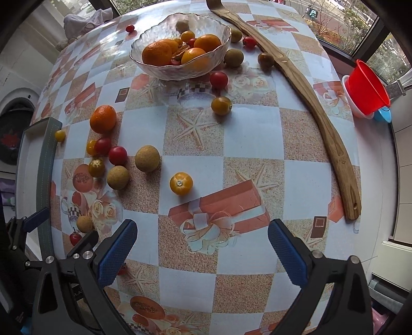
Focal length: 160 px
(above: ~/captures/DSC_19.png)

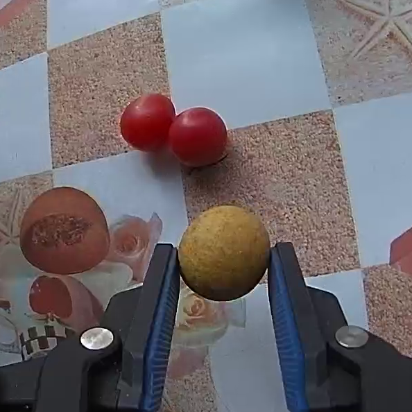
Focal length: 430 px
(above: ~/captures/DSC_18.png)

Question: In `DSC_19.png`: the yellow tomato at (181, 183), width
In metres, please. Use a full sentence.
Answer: The width of the yellow tomato at (181, 183) is 0.022 m.

